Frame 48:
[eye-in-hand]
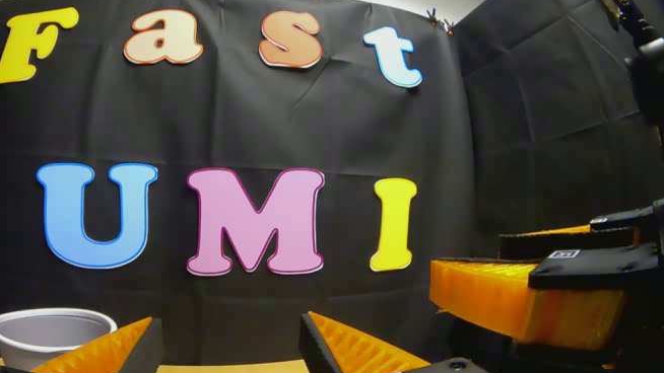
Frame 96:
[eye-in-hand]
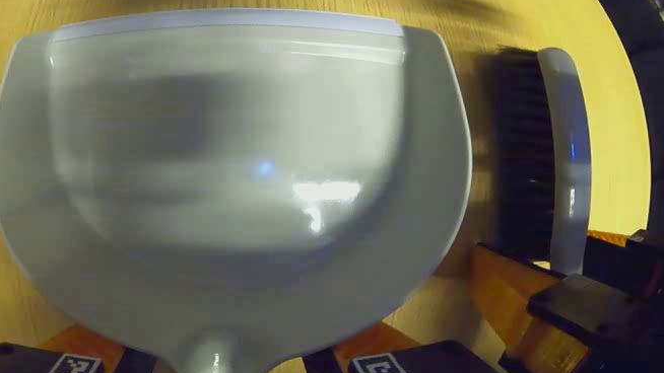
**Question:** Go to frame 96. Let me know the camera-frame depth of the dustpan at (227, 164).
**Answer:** 14.4cm

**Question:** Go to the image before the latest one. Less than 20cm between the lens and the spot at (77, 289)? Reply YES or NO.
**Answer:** NO

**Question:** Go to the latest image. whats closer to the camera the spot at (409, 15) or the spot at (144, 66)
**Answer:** The spot at (144, 66)

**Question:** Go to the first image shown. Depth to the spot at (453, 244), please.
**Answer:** 100.9cm

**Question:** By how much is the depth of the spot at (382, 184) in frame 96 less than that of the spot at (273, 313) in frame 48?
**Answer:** 62.6cm

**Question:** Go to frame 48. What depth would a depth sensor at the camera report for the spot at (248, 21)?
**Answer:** 91.7cm

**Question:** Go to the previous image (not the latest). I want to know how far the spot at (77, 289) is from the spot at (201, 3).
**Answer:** 109.5cm

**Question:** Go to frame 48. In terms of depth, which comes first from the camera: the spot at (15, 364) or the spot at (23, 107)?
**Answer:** The spot at (15, 364)

